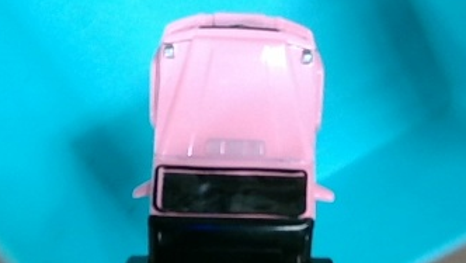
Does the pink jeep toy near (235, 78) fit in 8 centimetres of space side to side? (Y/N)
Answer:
Y
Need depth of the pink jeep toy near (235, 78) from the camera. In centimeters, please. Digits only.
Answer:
16.1
